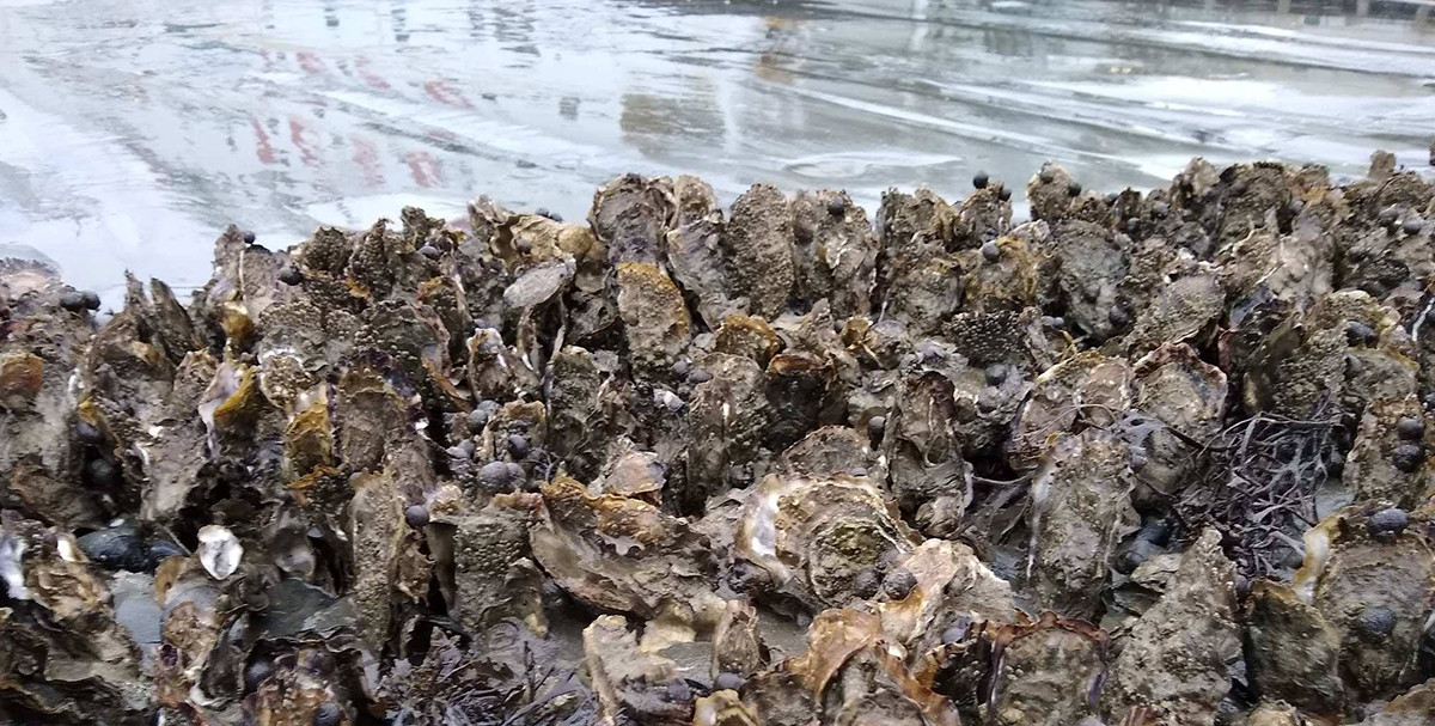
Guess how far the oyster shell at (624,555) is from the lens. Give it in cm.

71

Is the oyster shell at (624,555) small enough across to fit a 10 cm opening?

yes

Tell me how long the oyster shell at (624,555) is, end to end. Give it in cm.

10

